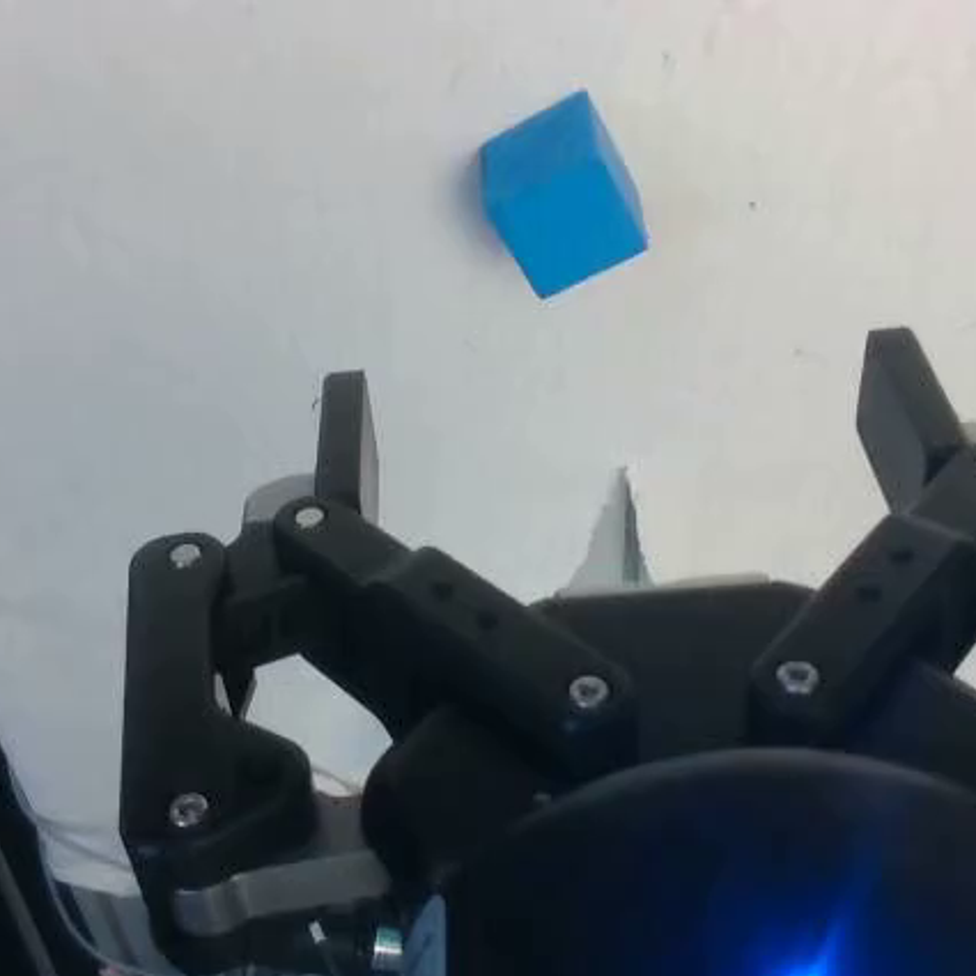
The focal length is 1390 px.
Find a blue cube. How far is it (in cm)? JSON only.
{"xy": [563, 196], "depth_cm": 52.9}
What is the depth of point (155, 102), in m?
0.56
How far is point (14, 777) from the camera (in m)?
0.88
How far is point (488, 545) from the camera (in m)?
0.74
